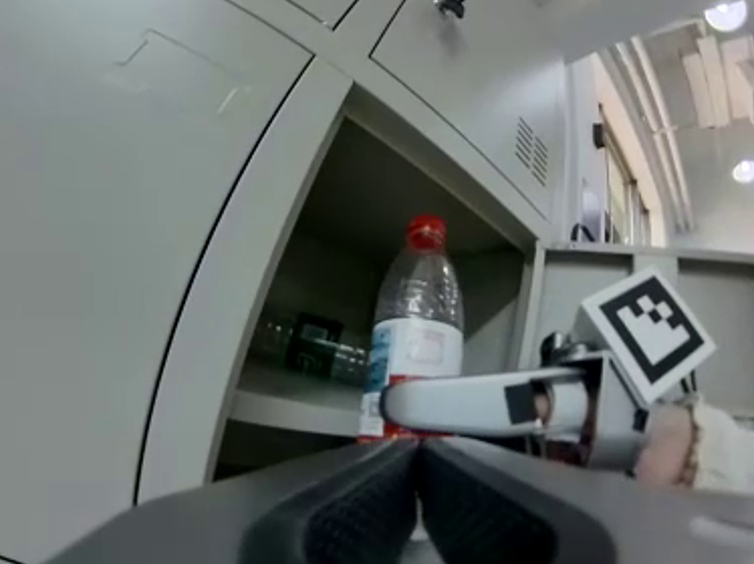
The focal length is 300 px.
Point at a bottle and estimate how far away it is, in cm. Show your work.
Position in the image: (418, 321)
Edges: (373, 324), (463, 338)
Apparent size = √((463 - 373)² + (338 - 324)²) = 91 px
Actual size ≈ 5.9 cm
Distance from the camera = focal length × actual size / apparent size = 300 × 5.9 / 91 = 19.5 cm
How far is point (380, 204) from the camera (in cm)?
37.3
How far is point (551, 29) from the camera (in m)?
0.419
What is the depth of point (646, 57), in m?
2.417
